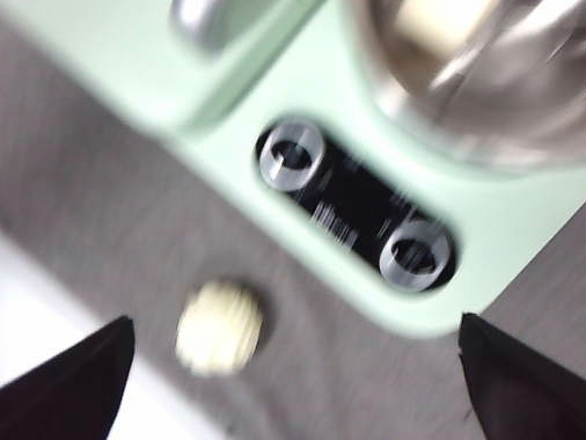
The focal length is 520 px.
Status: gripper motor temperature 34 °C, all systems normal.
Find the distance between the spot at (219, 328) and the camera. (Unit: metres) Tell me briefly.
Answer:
0.340 m or so.
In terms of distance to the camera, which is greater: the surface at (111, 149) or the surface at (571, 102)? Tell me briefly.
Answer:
I think the surface at (111, 149).
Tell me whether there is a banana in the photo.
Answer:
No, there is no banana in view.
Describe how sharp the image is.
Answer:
The image is blurry overall.
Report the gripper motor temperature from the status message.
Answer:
34 °C
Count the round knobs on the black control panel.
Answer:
There are two round knobs on the panel.
